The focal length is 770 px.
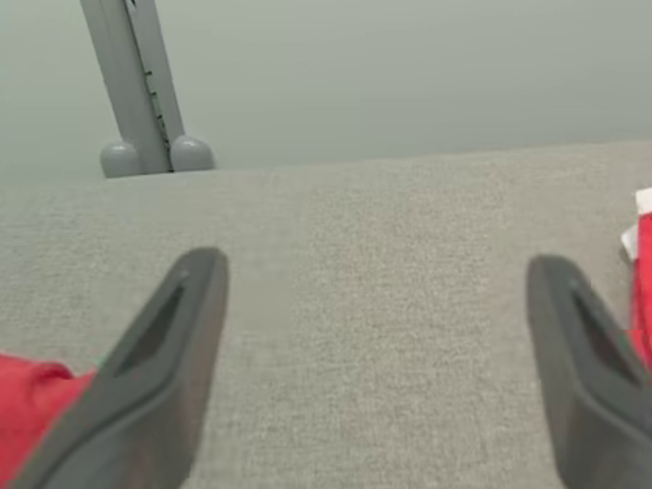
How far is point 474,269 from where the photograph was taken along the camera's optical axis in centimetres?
32.4

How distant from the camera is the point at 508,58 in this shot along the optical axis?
2.213 feet

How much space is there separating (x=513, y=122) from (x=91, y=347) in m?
0.508

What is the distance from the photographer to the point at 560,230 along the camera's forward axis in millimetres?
343

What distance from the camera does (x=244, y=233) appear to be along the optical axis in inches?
14.68

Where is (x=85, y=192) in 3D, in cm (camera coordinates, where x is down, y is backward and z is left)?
(-3.0, -44.4, 13.7)

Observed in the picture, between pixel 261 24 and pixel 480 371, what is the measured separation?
482 mm

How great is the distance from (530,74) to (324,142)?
20.5 centimetres

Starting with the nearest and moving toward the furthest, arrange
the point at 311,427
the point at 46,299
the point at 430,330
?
1. the point at 311,427
2. the point at 430,330
3. the point at 46,299

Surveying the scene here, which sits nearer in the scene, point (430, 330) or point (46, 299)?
point (430, 330)

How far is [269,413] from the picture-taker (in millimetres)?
270

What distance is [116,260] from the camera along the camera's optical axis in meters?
0.365

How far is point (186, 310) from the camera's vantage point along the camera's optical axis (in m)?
0.093

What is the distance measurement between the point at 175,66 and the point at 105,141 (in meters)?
0.111

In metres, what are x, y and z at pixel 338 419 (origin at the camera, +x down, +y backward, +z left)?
(0.060, -0.263, -0.004)

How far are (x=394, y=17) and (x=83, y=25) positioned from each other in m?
0.277

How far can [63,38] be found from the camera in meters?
0.698

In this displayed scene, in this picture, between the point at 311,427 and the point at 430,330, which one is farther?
the point at 430,330

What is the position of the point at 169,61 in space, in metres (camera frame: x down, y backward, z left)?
(-0.168, -0.705, 0.143)

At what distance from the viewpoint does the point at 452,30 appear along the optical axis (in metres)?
0.663

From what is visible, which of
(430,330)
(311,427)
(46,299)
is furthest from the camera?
(46,299)

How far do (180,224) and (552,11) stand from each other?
0.418m
